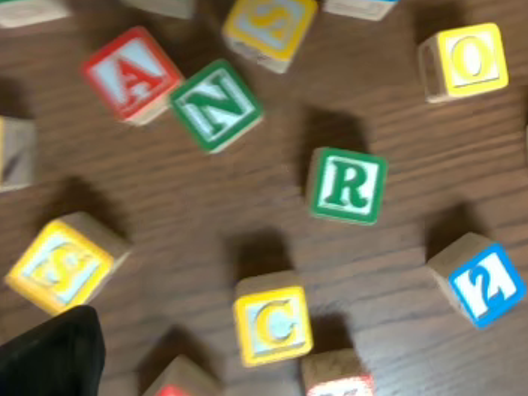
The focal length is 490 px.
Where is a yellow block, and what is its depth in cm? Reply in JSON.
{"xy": [271, 313], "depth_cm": 20.5}
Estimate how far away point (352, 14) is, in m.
0.23
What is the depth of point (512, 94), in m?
0.25
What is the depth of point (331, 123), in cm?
24.0
